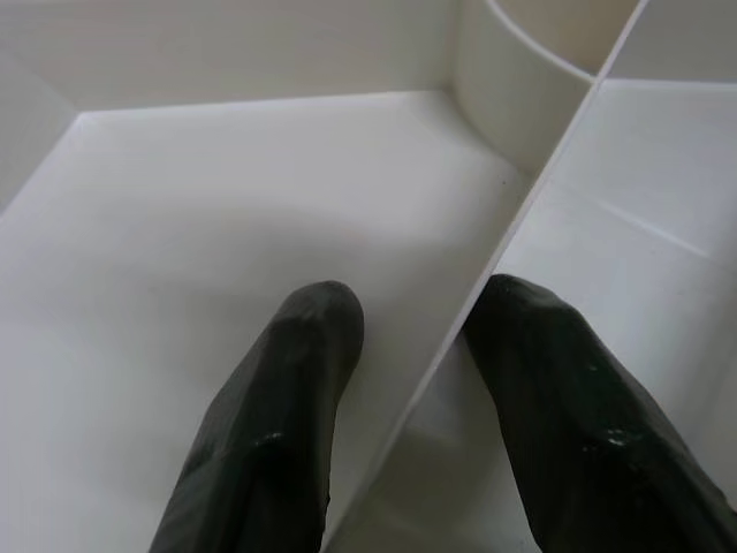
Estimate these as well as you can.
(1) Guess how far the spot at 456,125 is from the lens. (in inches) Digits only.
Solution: 5.3
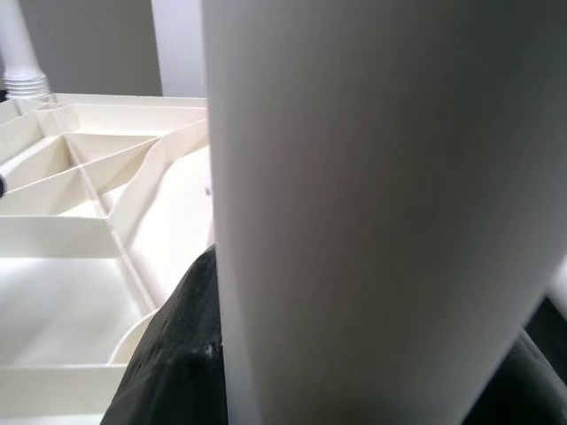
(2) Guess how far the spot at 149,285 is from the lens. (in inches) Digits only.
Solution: 8.8
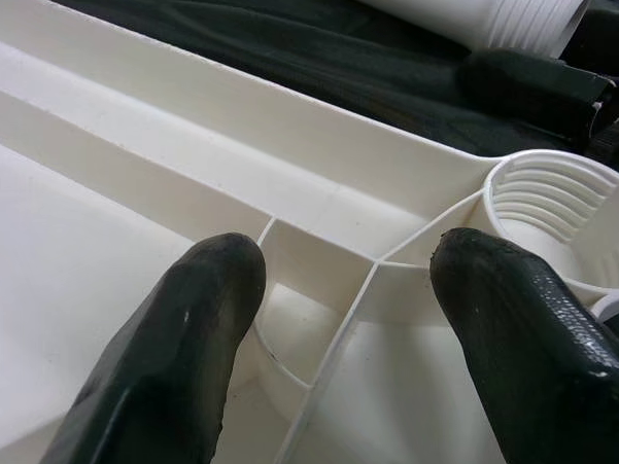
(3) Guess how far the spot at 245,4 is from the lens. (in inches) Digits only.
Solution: 8.9
